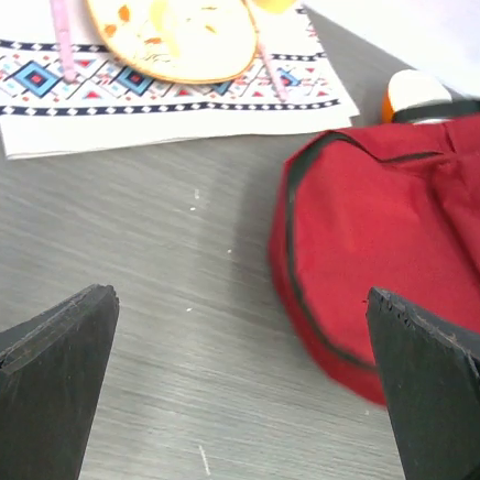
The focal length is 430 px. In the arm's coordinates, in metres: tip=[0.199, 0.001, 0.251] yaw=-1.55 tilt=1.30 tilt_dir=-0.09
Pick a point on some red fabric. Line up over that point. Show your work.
Red fabric: at (412, 226)
Spot straight below the gripper: (135, 370)
Offset right in the image ≈ 0.250 m
Offset up in the image ≈ 0.141 m
Image right, in the arm's axes = (cos(yaw), sin(yaw)) = (cos(-1.55), sin(-1.55)) = (0.021, -1.000)
Image up, in the arm's axes = (-sin(yaw), cos(yaw)) = (1.000, 0.021)
Move = offset right × image right + offset up × image up = 0.250 × (0.021, -1.000) + 0.141 × (1.000, 0.021) = (0.146, -0.247) m
New position = tip + move = (0.199, 0.001) + (0.146, -0.247) = (0.345, -0.246) m
Distance to move = √(0.146² + (-0.247)²) = 0.287 m
Already lined up (within 0.02 m)? 0.287 ≥ 0.02, so no
